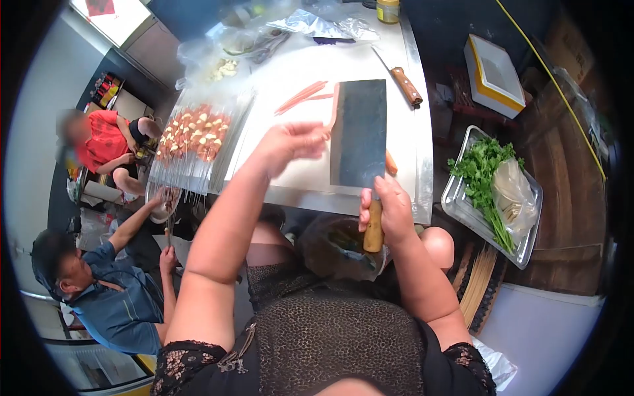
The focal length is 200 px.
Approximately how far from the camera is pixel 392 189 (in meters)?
0.289

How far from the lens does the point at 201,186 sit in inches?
18.46

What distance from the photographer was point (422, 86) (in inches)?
15.72

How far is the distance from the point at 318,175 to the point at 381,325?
0.964ft

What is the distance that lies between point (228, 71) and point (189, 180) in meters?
0.406

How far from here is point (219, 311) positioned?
22.6 cm

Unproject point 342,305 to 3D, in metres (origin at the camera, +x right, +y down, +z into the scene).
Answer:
(0.042, 0.170, 0.268)

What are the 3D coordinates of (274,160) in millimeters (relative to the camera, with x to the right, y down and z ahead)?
(-59, -46, 295)

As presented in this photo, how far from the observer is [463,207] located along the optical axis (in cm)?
49.5

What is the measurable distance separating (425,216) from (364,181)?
14.4cm

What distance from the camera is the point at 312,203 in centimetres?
42.4

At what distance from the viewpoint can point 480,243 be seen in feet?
1.665

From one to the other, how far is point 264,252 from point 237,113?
0.375m

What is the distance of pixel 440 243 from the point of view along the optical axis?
34.0cm

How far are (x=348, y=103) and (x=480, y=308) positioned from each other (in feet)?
2.618

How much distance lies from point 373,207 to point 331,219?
14.35 inches

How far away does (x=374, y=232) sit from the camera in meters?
0.300

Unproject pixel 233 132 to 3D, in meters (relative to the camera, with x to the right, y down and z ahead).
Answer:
(-0.212, -0.155, 0.490)
